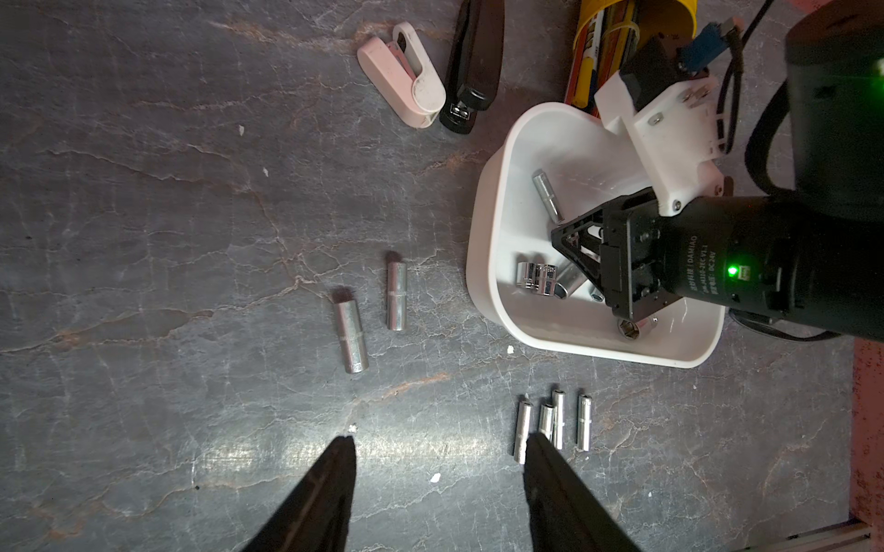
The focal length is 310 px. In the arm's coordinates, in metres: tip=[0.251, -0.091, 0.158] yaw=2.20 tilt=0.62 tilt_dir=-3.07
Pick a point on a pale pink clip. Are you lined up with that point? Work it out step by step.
Pale pink clip: at (402, 76)
Spot straight below the gripper: (369, 354)
Offset right in the picture ≈ 0.019 m
Offset up in the picture ≈ 0.190 m
Picture right, in the arm's axes = (cos(yaw), sin(yaw)) = (cos(2.20), sin(2.20)) = (-0.589, 0.808)
Picture up, in the arm's axes = (-sin(yaw), cos(yaw)) = (-0.808, -0.589)
Move = offset right * picture right + offset up * picture up = 0.019 * (-0.589, 0.808) + 0.190 * (-0.808, -0.589) = (-0.165, -0.097) m
Target = tip + move = (0.251, -0.091) + (-0.165, -0.097) = (0.086, -0.188) m
Distance to move = sqrt((-0.165)^2 + (-0.097)^2) = 0.191 m
Lined up (within 0.02 m)? 0.191 >= 0.02, so no
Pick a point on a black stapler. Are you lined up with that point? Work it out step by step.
Black stapler: at (471, 67)
Spot straight below the gripper: (369, 354)
Offset right in the picture ≈ 0.065 m
Offset up in the picture ≈ 0.194 m
Picture right, in the arm's axes = (cos(yaw), sin(yaw)) = (cos(2.20), sin(2.20)) = (-0.589, 0.808)
Picture up, in the arm's axes = (-sin(yaw), cos(yaw)) = (-0.808, -0.589)
Move = offset right * picture right + offset up * picture up = 0.065 * (-0.589, 0.808) + 0.194 * (-0.808, -0.589) = (-0.195, -0.062) m
Target = tip + move = (0.251, -0.091) + (-0.195, -0.062) = (0.056, -0.153) m
Distance to move = sqrt((-0.195)^2 + (-0.062)^2) = 0.205 m
Lined up (within 0.02 m)? 0.205 >= 0.02, so no
